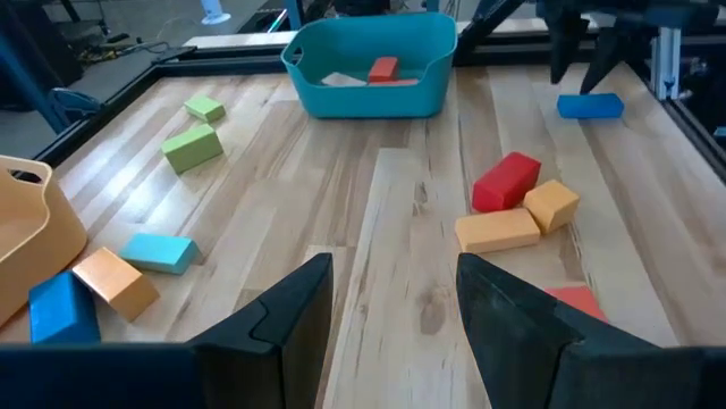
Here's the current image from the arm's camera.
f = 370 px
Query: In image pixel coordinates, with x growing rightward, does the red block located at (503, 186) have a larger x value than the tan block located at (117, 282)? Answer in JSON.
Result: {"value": "yes"}
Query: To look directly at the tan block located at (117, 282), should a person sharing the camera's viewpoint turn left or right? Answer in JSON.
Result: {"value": "left"}
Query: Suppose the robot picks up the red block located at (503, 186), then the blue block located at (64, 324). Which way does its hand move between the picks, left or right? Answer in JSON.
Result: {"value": "left"}
